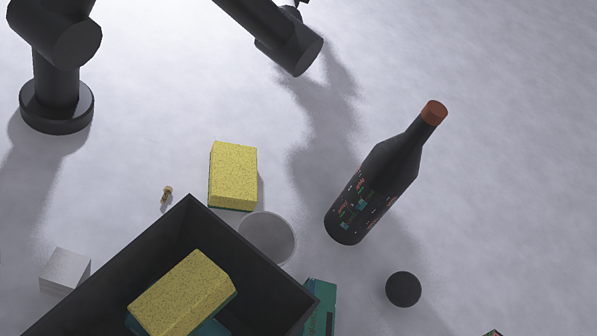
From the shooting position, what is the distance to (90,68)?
2.935ft

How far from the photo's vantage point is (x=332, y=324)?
71.6 centimetres

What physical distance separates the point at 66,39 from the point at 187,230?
0.293 m

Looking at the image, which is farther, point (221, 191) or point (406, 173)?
point (221, 191)

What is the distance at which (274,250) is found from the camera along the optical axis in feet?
2.494

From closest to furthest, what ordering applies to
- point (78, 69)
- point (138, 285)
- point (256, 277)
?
point (256, 277), point (138, 285), point (78, 69)

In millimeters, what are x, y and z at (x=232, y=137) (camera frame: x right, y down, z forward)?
(-119, -56, 910)

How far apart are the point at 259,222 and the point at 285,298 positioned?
15.7cm

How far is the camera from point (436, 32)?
4.525ft

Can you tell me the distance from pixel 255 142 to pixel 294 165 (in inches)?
3.24

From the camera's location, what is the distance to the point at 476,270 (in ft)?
3.012

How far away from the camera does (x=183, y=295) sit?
52.7 cm

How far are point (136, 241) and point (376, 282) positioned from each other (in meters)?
0.426

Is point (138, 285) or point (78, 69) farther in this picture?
point (78, 69)

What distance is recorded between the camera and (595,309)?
960 millimetres

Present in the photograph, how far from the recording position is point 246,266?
61.9 centimetres

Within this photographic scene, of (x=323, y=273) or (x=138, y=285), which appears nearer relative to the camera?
(x=138, y=285)

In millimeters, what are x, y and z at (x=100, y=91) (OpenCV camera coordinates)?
(-340, -132, 872)

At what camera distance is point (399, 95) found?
1.153 meters

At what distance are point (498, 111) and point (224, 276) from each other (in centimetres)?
95.2

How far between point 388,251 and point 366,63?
0.493 m

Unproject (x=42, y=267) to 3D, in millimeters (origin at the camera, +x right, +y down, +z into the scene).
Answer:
(-336, 130, 666)

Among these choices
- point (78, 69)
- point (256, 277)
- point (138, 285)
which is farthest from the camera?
point (78, 69)
